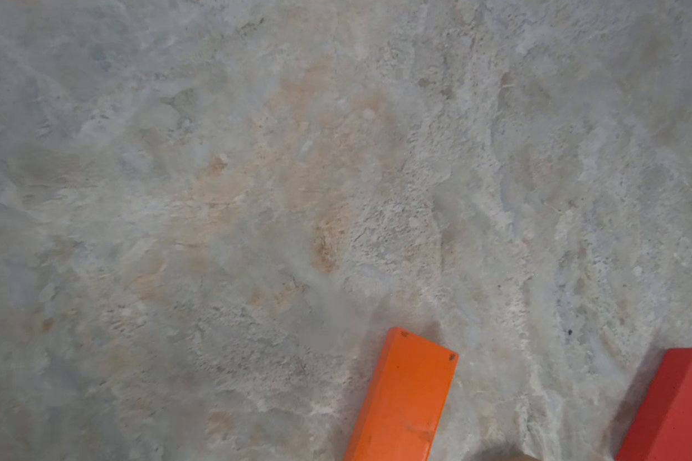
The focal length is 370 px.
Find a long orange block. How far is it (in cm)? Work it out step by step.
Pixel: (388, 450)
Edges: (363, 403), (436, 429)
Size in pixels = √((436 − 363)² + (429 − 403)²) = 77 px
True size ≈ 3.1 cm
Depth = focal length × true size ÷ size in pixels = 370 × 3.1 ÷ 77 = 14.9 cm
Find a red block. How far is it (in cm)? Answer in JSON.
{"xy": [682, 425], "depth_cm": 16.5}
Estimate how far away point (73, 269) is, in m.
0.156
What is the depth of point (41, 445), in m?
0.145
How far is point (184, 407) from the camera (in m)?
0.153
